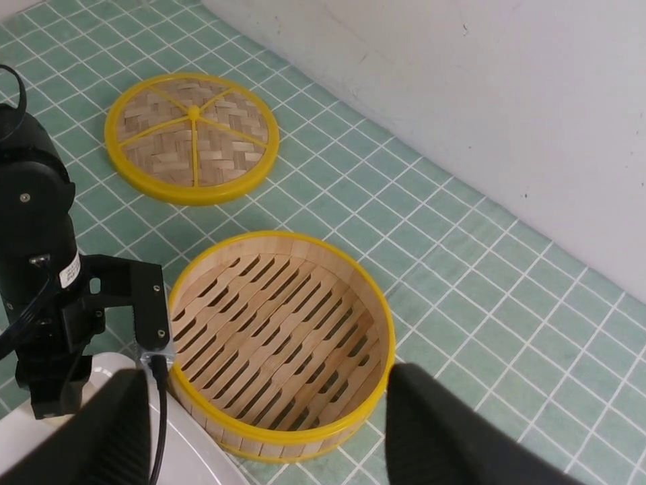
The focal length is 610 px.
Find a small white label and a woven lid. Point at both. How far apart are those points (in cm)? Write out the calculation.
Small white label: at (69, 273), depth ≈ 42.5 cm
Woven lid: at (192, 126), depth ≈ 76.5 cm
Offset in the image plane ≈ 18.2 cm
Depth offset = 76.5 - 42.5 = 34.0 cm
Straight-line distance = √(offset in the image plane² + depth offset²) = √(18.2² + 34.0²) = 38.6 cm
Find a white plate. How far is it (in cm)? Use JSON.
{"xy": [198, 463], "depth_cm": 55.3}
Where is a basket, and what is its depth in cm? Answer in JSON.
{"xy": [281, 314], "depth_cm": 63.3}
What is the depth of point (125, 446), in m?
0.10
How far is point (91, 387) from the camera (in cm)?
57.9
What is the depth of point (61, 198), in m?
0.38
